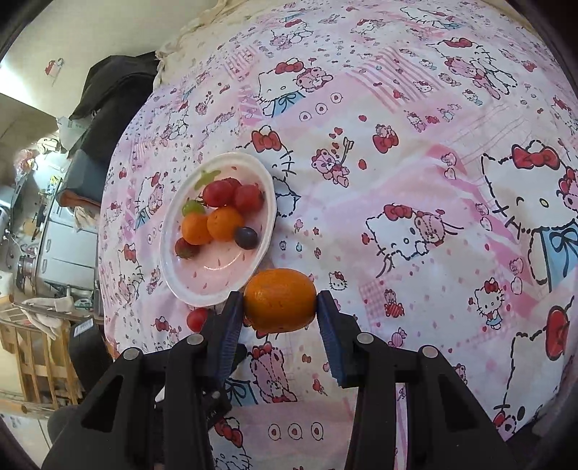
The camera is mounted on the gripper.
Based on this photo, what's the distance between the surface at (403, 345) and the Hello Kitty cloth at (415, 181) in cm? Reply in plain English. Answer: The segment joining the surface at (403, 345) and the Hello Kitty cloth at (415, 181) has a length of 13.1 cm.
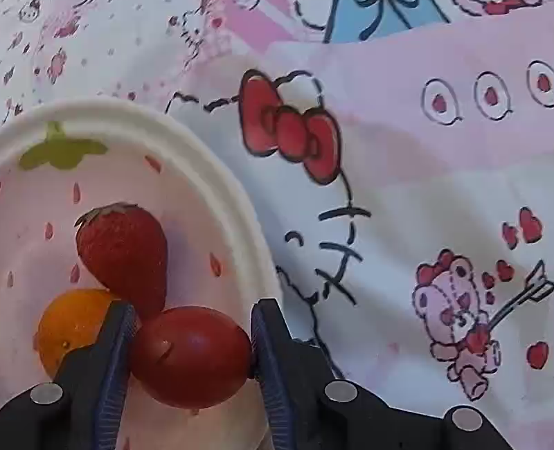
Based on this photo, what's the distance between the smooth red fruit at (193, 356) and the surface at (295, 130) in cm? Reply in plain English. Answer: The segment joining the smooth red fruit at (193, 356) and the surface at (295, 130) has a length of 8.7 cm.
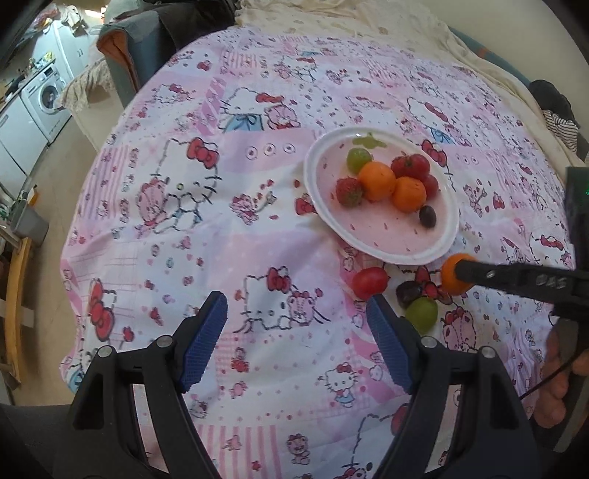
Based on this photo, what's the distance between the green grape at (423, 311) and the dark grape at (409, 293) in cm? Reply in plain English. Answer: The segment joining the green grape at (423, 311) and the dark grape at (409, 293) has a length of 2.9 cm.
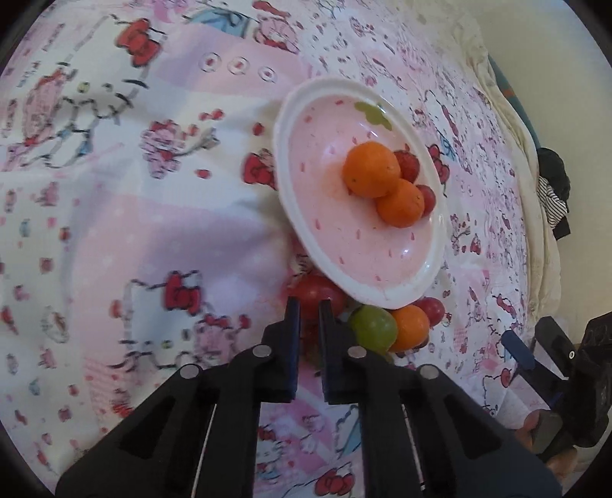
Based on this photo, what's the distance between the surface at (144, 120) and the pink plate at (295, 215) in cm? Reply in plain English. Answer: The segment joining the surface at (144, 120) and the pink plate at (295, 215) has a length of 11.2 cm.
